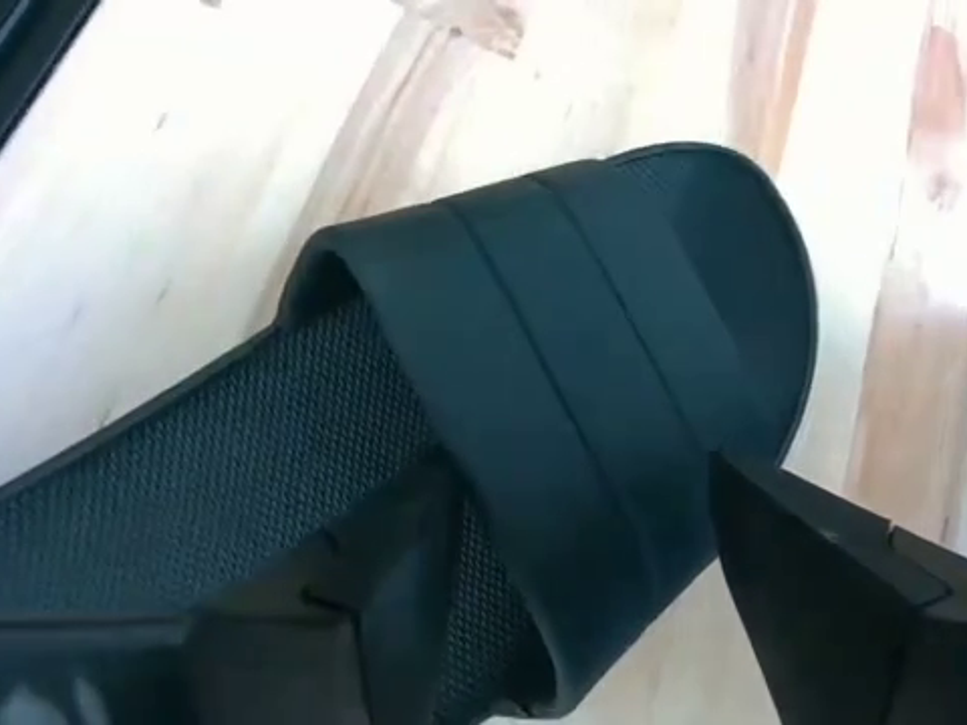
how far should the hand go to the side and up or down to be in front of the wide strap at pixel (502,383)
Slide 1.7 cm left and 1.5 cm up.
